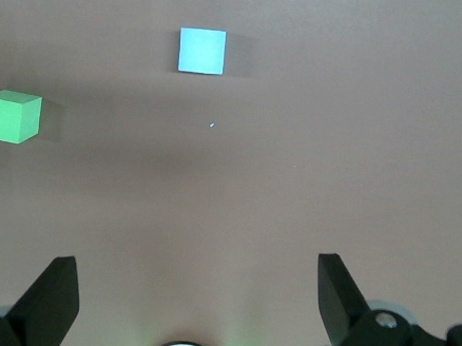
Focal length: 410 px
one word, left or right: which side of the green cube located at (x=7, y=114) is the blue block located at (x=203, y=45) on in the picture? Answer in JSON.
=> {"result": "right"}
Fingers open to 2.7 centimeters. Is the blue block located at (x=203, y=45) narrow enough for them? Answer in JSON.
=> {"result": false}
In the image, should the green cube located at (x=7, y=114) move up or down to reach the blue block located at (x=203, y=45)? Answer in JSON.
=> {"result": "up"}
